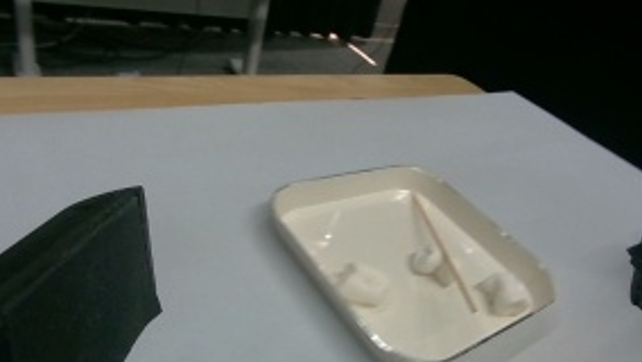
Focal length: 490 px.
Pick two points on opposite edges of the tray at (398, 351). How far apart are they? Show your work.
Actual size ~ 14.5 cm
Edge pixels: (347, 175), (485, 342)
Size in the image = sqrt((485 - 347)**2 + (342 - 175)**2) = 217 px
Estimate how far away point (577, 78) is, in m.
1.02
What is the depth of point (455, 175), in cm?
43.7
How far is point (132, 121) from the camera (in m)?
0.37
